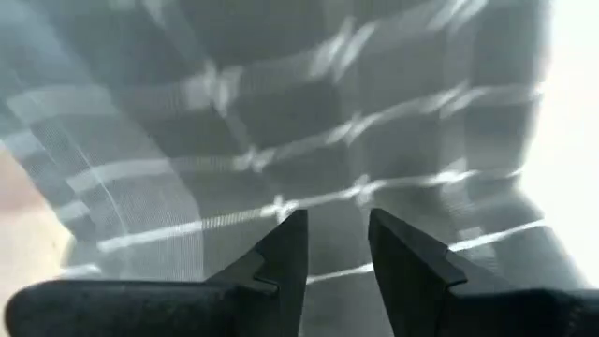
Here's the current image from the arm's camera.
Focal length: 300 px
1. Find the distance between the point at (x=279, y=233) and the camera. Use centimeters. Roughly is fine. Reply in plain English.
The estimated depth of the point at (x=279, y=233) from the camera is 8cm.
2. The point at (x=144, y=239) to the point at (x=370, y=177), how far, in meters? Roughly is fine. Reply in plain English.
Straight-line distance, the point at (x=144, y=239) to the point at (x=370, y=177): 0.11m.
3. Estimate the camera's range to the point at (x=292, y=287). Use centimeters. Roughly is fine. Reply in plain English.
The z-distance from the camera to the point at (x=292, y=287) is 8cm.
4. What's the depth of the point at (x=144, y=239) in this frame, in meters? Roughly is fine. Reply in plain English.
In this image, the depth of the point at (x=144, y=239) is roughly 0.14m.
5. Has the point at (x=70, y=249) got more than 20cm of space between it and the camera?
No.
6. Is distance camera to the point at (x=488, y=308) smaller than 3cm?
No.
